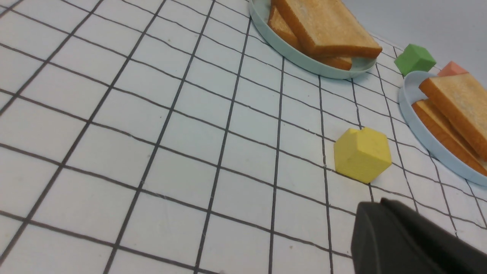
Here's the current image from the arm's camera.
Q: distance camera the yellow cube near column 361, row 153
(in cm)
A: Its depth is about 28.9 cm.
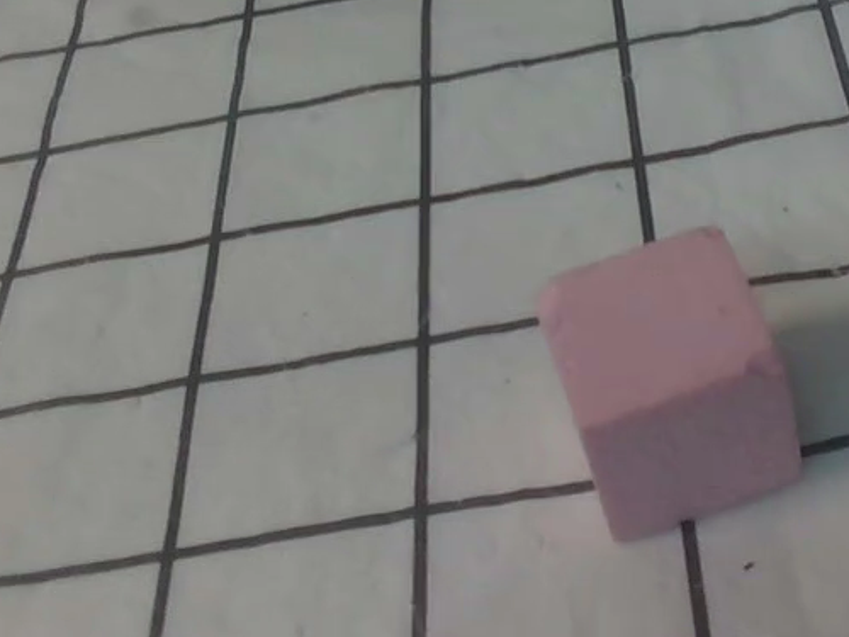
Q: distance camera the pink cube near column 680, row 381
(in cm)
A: Its depth is about 24.6 cm.
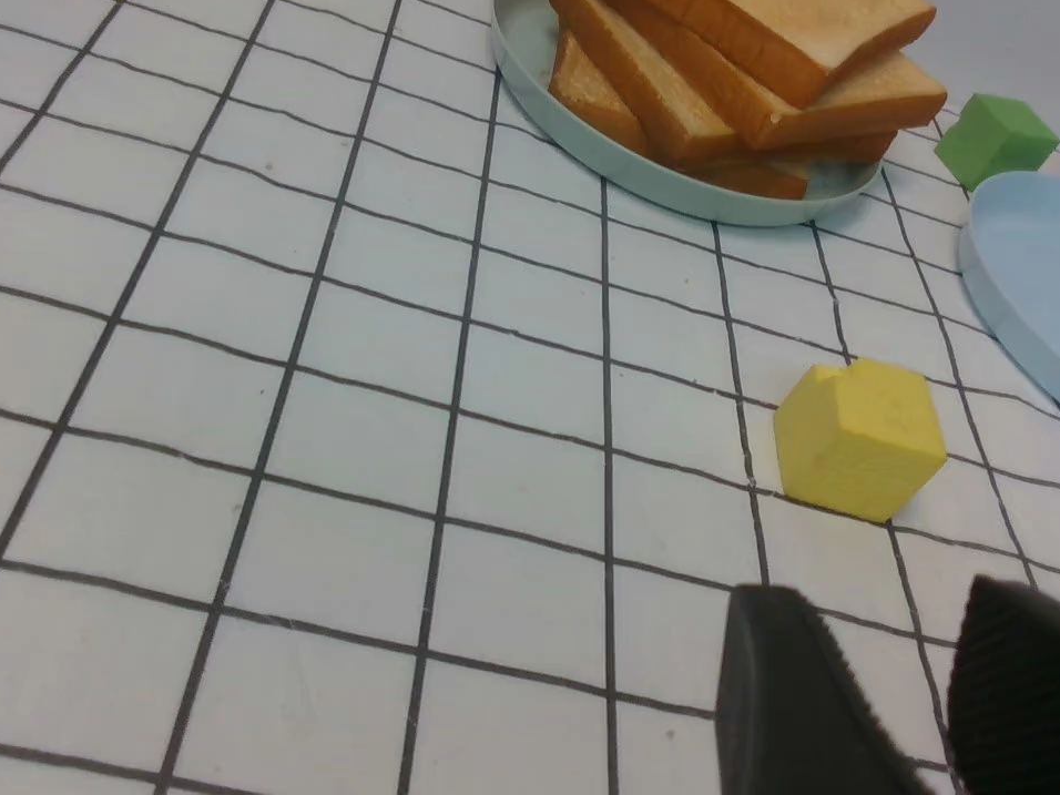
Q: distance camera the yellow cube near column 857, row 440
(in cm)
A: Its depth is about 28.8 cm.
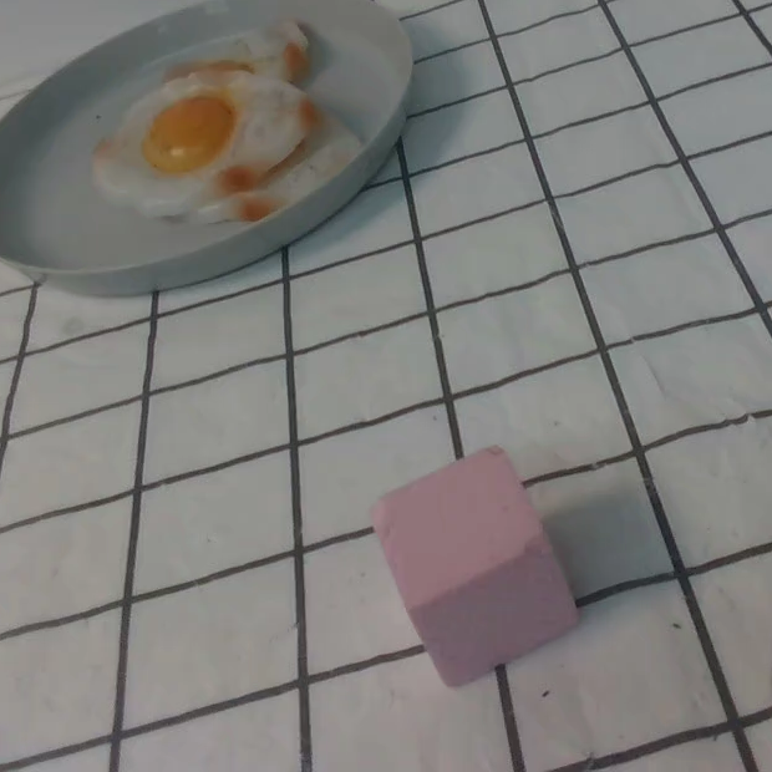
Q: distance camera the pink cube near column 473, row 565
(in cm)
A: Its depth is about 24.5 cm.
